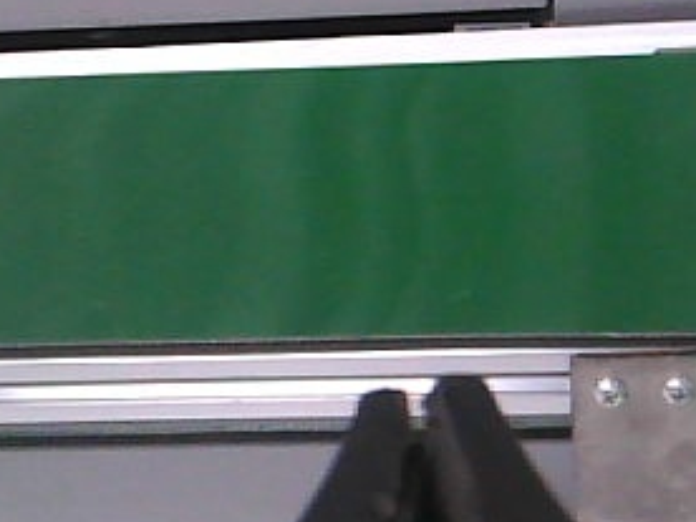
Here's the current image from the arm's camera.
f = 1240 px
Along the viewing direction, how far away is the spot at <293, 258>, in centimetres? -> 33.0 cm.
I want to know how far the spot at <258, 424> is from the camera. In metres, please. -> 0.315 m.
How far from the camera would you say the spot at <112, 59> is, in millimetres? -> 608 mm.
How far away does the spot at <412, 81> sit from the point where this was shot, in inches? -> 16.1 in.
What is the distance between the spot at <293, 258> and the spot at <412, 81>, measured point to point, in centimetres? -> 10.4 cm.
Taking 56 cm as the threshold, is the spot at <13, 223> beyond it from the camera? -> No.
